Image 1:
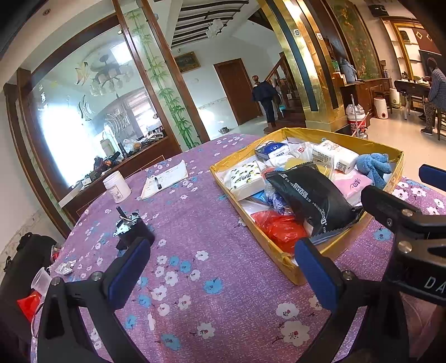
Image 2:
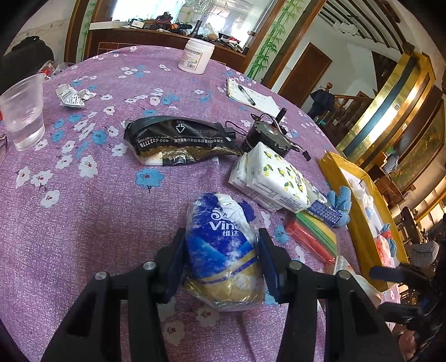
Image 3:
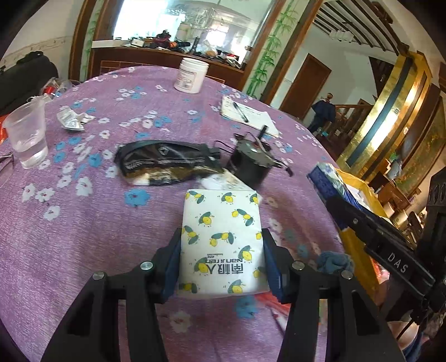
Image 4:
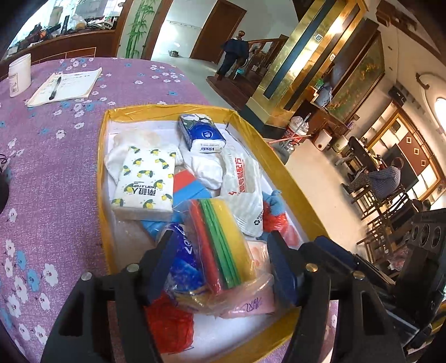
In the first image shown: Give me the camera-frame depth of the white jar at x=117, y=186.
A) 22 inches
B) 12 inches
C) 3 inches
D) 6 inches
A
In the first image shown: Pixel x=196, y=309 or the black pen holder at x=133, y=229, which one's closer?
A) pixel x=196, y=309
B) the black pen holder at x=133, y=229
A
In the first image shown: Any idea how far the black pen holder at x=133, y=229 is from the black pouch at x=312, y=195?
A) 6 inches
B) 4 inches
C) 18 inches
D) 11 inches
D
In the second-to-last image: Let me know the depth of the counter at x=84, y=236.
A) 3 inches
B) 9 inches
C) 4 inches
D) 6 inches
C
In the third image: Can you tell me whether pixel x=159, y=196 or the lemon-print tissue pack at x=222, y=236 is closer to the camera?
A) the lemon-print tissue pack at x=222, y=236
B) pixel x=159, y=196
A
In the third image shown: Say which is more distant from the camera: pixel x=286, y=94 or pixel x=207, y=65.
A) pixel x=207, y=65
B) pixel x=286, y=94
B
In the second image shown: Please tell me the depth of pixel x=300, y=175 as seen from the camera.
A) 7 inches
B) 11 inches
A
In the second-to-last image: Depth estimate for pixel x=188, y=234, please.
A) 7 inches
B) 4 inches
B
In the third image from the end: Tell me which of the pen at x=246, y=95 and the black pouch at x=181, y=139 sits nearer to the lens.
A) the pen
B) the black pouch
B
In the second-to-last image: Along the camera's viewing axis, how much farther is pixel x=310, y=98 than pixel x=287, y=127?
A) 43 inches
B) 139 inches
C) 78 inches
B
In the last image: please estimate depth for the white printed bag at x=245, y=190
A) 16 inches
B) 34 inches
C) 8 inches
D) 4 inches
C
